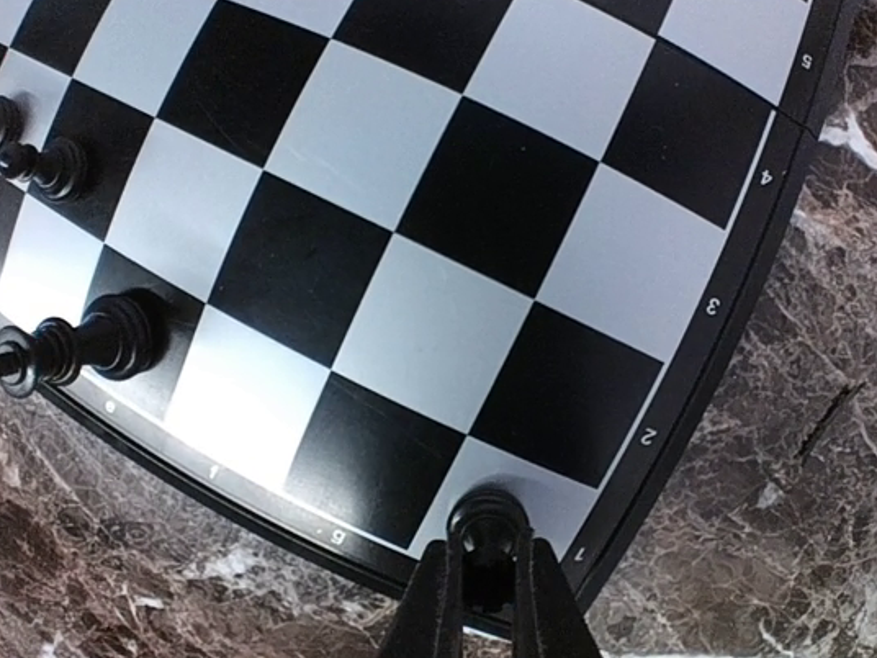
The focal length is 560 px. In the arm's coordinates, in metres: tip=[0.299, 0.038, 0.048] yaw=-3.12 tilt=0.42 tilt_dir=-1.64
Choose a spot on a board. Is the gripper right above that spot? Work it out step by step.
Board: pixel (447, 153)
Spot straight below the gripper: (485, 538)
Offset right in the picture ≈ -0.006 m
Offset up in the picture ≈ 0.077 m
Picture right, in the arm's axes = (cos(yaw), sin(yaw)) = (cos(-3.12), sin(-3.12)) = (-1.000, -0.022)
Picture up, in the arm's axes = (-sin(yaw), cos(yaw)) = (0.022, -1.000)
Move = offset right × picture right + offset up × picture up = -0.006 × (-1.000, -0.022) + 0.077 × (0.022, -1.000) = (0.008, -0.077) m
Goal = tip + move = (0.299, 0.038) + (0.008, -0.077) = (0.307, -0.039) m
Length of the move = √(0.008² + (-0.077)²) = 0.077 m
Lined up (within 0.02 m)? 0.077 ≥ 0.02, so no
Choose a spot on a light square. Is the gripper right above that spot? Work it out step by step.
Light square: pixel (560, 67)
Spot straight below the gripper: (485, 538)
Offset right in the picture ≈ 0.017 m
Offset up in the picture ≈ 0.096 m
Picture right, in the arm's axes = (cos(yaw), sin(yaw)) = (cos(-3.12), sin(-3.12)) = (-1.000, -0.022)
Picture up, in the arm's axes = (-sin(yaw), cos(yaw)) = (0.022, -1.000)
Move = offset right × picture right + offset up × picture up = 0.017 × (-1.000, -0.022) + 0.096 × (0.022, -1.000) = (-0.015, -0.096) m
Goal = tip + move = (0.299, 0.038) + (-0.015, -0.096) = (0.284, -0.058) m
Length of the move = √((-0.015)² + (-0.096)²) = 0.097 m
Lined up (within 0.02 m)? 0.097 ≥ 0.02, so no
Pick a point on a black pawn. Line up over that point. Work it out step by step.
Black pawn: pixel (54, 169)
Spot straight below the gripper: (485, 538)
Offset right in the picture ≈ -0.097 m
Offset up in the picture ≈ 0.077 m
Picture right, in the arm's axes = (cos(yaw), sin(yaw)) = (cos(-3.12), sin(-3.12)) = (-1.000, -0.022)
Picture up, in the arm's axes = (-sin(yaw), cos(yaw)) = (0.022, -1.000)
Move = offset right × picture right + offset up × picture up = -0.097 × (-1.000, -0.022) + 0.077 × (0.022, -1.000) = (0.099, -0.075) m
Goal = tip + move = (0.299, 0.038) + (0.099, -0.075) = (0.398, -0.037) m
Length of the move = √(0.099² + (-0.075)²) = 0.124 m
Already lined up (within 0.02 m)? 0.124 ≥ 0.02, so no
